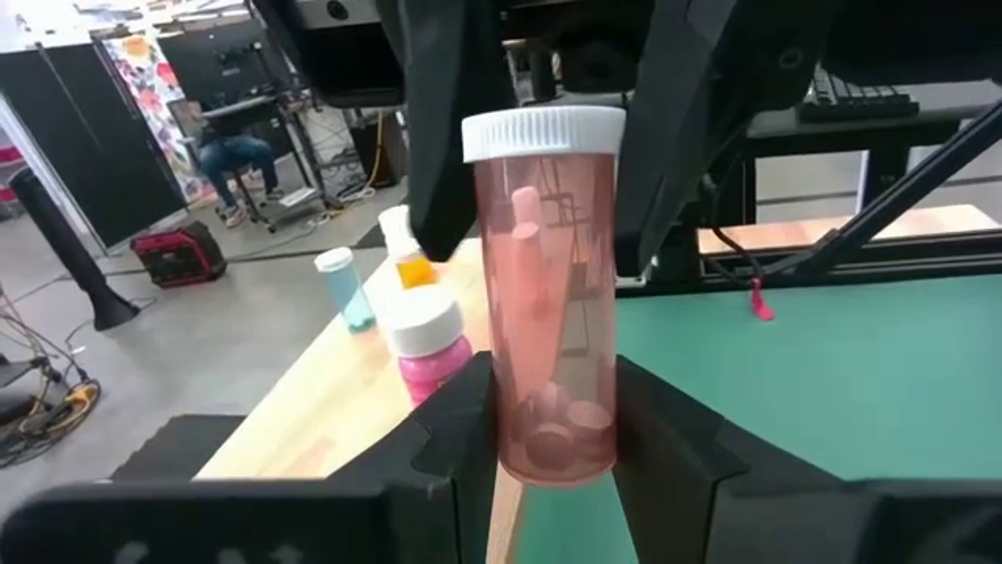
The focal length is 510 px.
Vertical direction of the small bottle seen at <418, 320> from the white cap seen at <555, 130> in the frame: down
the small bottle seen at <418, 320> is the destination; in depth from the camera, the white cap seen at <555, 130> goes farther
